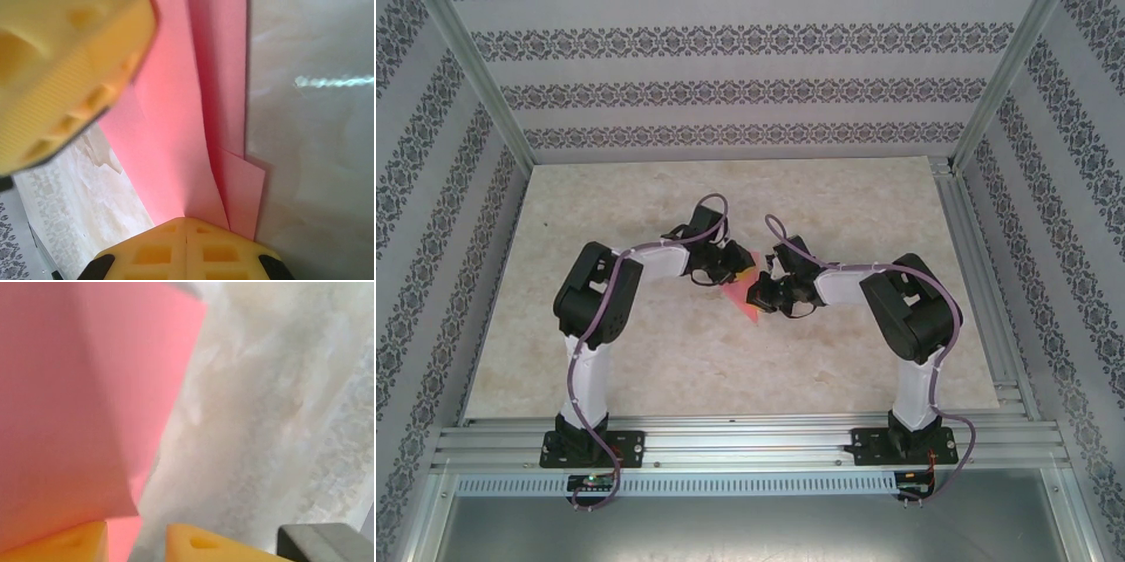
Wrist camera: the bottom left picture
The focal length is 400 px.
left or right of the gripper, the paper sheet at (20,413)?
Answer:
Left.
